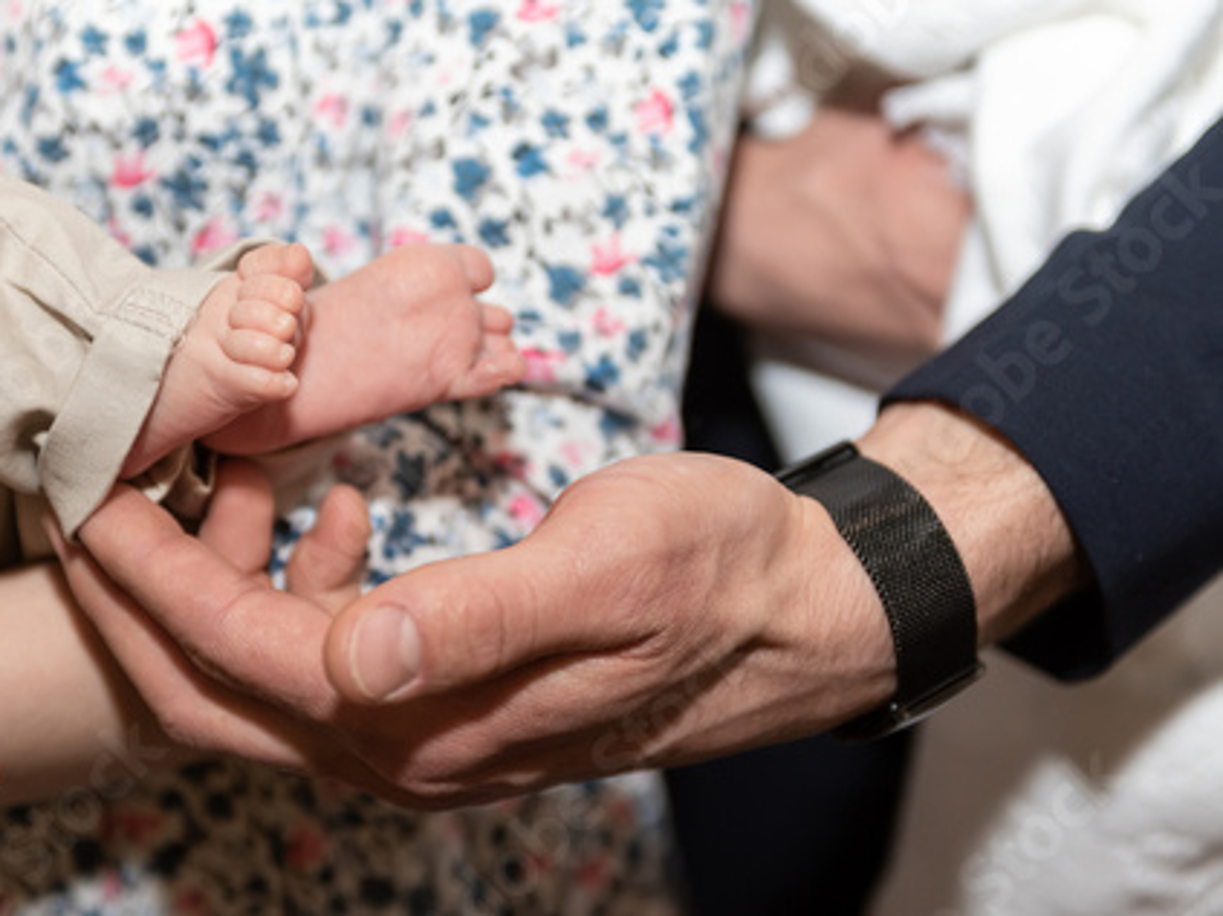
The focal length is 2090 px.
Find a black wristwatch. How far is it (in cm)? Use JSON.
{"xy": [900, 582], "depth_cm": 46.6}
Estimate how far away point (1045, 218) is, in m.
0.565
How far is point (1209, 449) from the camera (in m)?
0.475
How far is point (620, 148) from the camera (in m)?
0.526
